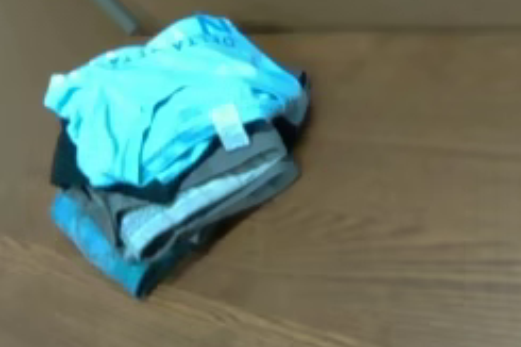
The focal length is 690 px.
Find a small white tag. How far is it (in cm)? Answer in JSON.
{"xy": [226, 116], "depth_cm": 71.7}
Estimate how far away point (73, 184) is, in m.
0.744
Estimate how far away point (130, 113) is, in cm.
71.7
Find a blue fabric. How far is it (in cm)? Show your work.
Pixel: (137, 101)
Edge pixels: (77, 144), (270, 60)
Span in the image = √((270 - 77)² + (144 - 60)²) = 210 px
Physical span ≈ 22.7 cm
Distance = focal length × physical span / span in the image = 690 × 22.7 / 210 = 74.6 cm
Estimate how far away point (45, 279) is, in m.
0.849
